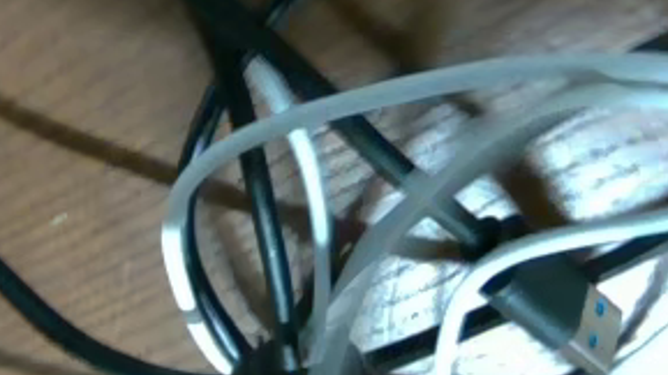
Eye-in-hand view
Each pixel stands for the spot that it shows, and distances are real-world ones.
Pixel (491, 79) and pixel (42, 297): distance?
4.3in.
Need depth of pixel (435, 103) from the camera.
5.4in.
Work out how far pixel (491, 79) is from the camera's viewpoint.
5.1in.
